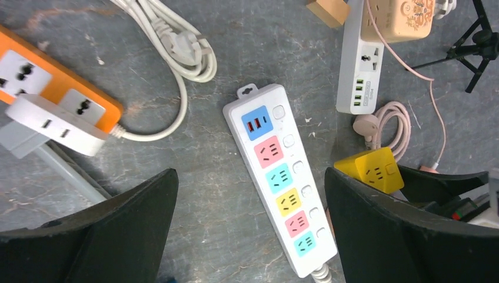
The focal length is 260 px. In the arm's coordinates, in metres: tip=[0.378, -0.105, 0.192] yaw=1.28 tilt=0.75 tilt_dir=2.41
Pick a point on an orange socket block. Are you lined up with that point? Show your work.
Orange socket block: pixel (35, 73)
Going straight down, the gripper lands at: (196, 128)
Error right in the image ≈ -0.141 m
Error up in the image ≈ 0.063 m
Image right, in the arm's axes = (cos(yaw), sin(yaw)) = (cos(1.28), sin(1.28)) = (0.287, 0.958)
Image up, in the arm's axes = (-sin(yaw), cos(yaw)) = (-0.958, 0.287)
Move = error right * image right + error up * image up = -0.141 * (0.287, 0.958) + 0.063 * (-0.958, 0.287) = (-0.101, -0.117) m
New position = tip + move = (0.378, -0.105) + (-0.101, -0.117) = (0.277, -0.222) m
Length of the move = sqrt((-0.101)^2 + (-0.117)^2) = 0.155 m
Lined up (within 0.02 m)? 0.155 >= 0.02, so no
